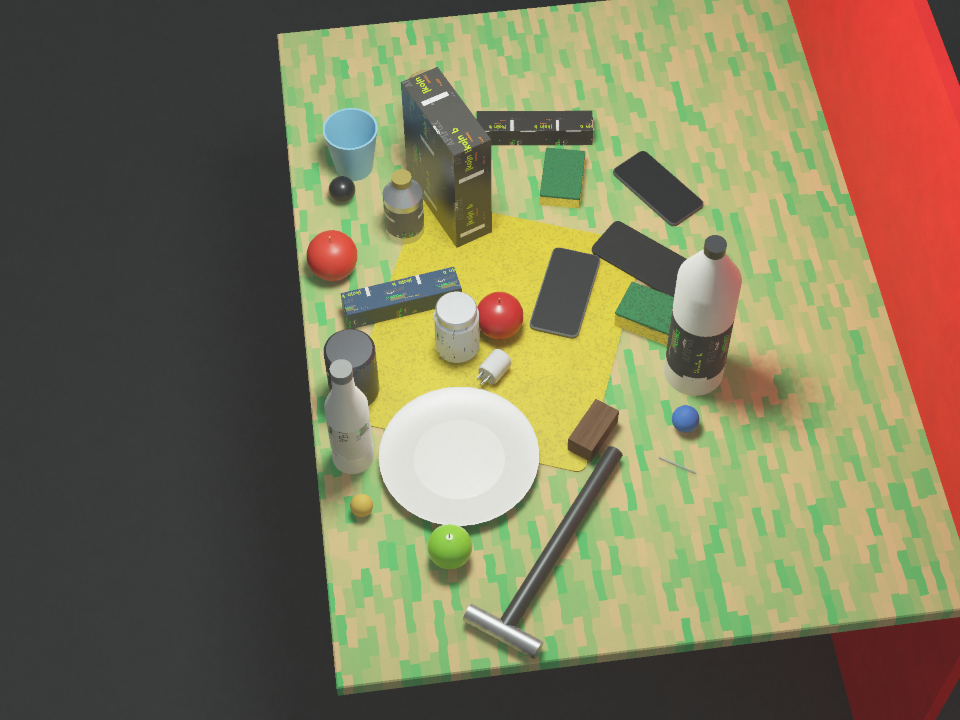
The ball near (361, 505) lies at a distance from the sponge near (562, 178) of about 66 centimetres.
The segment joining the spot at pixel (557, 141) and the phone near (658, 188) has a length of 19 centimetres.
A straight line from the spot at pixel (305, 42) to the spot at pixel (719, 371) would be 95 centimetres long.
